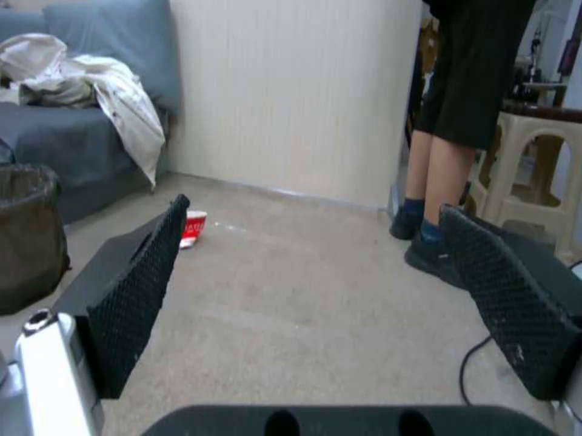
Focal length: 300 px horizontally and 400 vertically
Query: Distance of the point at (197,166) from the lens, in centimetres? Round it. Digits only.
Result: 157
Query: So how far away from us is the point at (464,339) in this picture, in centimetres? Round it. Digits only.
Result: 74
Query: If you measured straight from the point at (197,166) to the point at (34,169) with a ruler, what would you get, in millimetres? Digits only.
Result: 929
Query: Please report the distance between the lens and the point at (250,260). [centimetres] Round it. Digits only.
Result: 97
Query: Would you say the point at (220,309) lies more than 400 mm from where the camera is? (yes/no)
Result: yes
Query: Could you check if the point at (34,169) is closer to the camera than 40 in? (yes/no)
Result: yes
